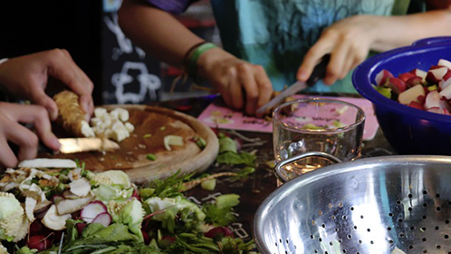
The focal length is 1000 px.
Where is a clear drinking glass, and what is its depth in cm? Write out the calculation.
Position in the image: (315, 135)
Opposite edges: (273, 151), (363, 117)
Apparent size = sqrt((363 - 273)^2 + (151 - 117)^2) = 96 px
Actual size ≈ 10.6 cm
Distance from the camera = focal length * actual size / apparent size = 1000 * 10.6 / 96 = 110.4 cm
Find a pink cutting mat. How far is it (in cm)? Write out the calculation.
Position in the image: (263, 124)
Opposite edges: (198, 119), (376, 117)
Apparent size = sqrt((376 - 198)^2 + (119 - 117)^2) = 178 px
Actual size ≈ 25.3 cm
Distance from the camera = focal length * actual size / apparent size = 1000 * 25.3 / 178 = 142.1 cm
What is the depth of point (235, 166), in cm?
126.5
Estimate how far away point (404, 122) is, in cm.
110.9
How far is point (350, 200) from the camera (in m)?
0.95
